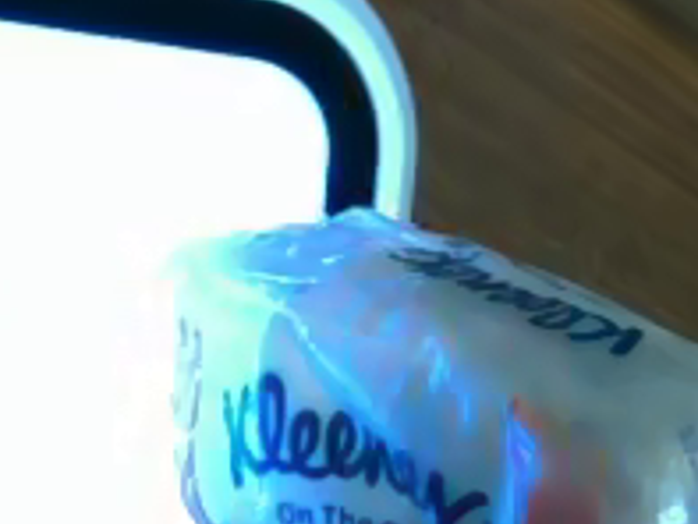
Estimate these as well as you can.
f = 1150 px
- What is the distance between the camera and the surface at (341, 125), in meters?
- Roughly 0.146 meters from the viewpoint.
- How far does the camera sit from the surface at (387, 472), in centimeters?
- Close to 9.6 centimeters.
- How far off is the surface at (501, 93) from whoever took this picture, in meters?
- The camera is 0.266 meters from the surface at (501, 93).
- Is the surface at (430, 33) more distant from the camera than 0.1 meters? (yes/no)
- yes
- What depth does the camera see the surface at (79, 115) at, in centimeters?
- I'd estimate 13.2 centimeters.
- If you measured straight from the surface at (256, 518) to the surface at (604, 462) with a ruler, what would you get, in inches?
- Best guess: 1.5 inches.
